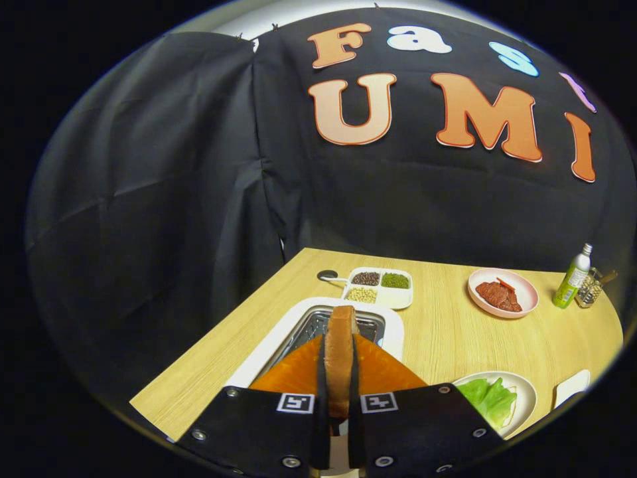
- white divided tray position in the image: <403, 299>
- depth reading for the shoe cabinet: not found
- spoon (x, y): <328, 276>
